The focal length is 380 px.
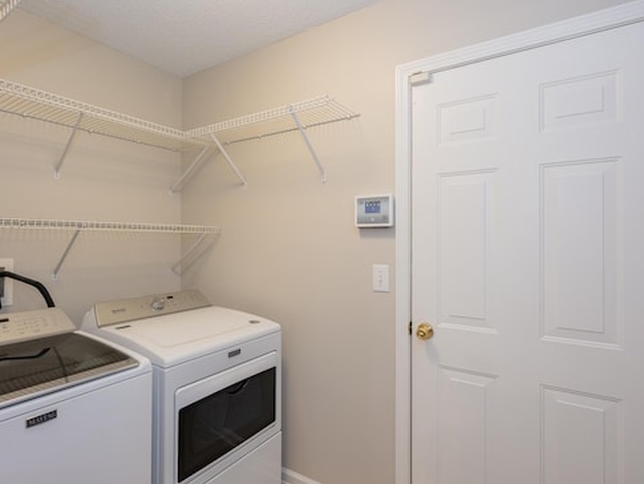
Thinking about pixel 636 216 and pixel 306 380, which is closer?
pixel 636 216

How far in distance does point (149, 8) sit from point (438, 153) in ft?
5.03

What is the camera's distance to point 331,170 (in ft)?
6.38

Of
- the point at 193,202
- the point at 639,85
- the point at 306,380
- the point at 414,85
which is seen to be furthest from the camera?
the point at 193,202

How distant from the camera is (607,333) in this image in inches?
54.7

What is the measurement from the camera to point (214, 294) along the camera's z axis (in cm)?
236

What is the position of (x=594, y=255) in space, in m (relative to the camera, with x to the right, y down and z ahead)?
(0.95, 0.05, 1.40)

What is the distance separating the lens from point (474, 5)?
5.23 ft

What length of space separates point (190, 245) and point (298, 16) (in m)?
1.50

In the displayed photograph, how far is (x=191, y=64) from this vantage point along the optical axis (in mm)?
2354

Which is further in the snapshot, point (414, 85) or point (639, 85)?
point (414, 85)

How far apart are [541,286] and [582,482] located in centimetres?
69

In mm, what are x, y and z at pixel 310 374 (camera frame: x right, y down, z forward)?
(-69, 694, 2017)

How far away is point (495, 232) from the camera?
156cm

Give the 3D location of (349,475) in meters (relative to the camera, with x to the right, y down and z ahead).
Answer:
(0.13, 1.14, 1.90)

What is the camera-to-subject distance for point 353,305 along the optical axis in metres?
1.88

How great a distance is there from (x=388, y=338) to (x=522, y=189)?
84 centimetres

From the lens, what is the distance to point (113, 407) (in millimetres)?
1253

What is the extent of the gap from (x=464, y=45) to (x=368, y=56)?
437 mm

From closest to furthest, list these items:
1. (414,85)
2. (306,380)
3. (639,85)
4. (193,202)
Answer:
1. (639,85)
2. (414,85)
3. (306,380)
4. (193,202)

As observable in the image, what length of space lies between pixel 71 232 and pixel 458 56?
2068 mm

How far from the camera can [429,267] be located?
169 cm
